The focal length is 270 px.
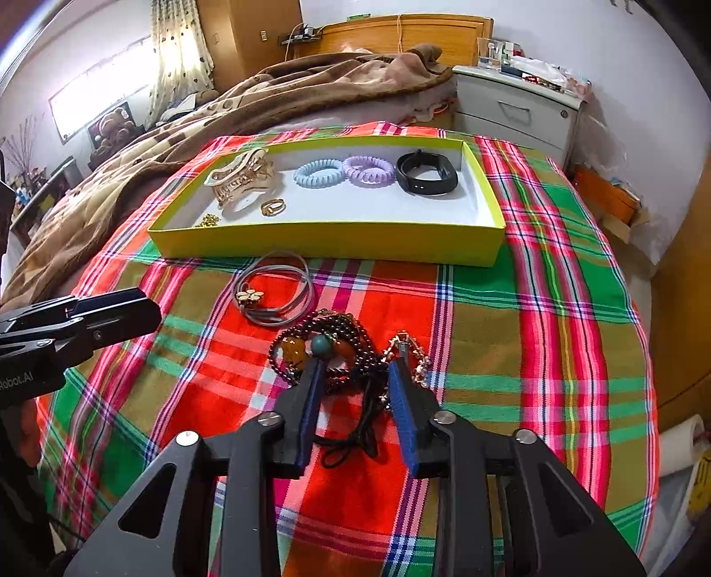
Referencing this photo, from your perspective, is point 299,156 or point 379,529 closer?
point 379,529

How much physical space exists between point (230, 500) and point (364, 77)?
46.01 inches

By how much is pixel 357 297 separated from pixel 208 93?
2.593m

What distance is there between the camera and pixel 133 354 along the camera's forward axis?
15.0cm

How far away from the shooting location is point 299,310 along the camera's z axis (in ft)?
0.524

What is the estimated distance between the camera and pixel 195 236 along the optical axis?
7.02 inches

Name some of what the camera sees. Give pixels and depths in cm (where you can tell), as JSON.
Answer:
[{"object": "gold chain", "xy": [411, 355]}, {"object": "dark bead bracelet", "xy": [329, 351]}, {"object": "plaid cloth", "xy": [533, 311], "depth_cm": 14.2}, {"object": "yellow-green tray", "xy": [329, 242], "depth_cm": 16.9}, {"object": "flower charm", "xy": [249, 297], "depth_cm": 15.3}]

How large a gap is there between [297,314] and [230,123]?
559mm

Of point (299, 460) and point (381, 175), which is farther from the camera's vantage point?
point (381, 175)

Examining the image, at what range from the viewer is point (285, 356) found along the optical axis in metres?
0.129

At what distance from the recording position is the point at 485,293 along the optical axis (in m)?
0.155

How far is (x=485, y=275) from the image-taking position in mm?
163

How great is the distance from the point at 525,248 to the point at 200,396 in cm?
23.6

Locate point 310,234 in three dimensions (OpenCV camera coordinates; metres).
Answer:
(-0.027, -0.039, 0.165)

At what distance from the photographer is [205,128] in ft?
1.491

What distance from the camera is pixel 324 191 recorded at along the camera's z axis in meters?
0.235

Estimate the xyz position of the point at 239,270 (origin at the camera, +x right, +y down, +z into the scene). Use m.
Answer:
(-0.082, -0.020, 0.184)

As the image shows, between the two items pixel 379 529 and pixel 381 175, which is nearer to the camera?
pixel 379 529
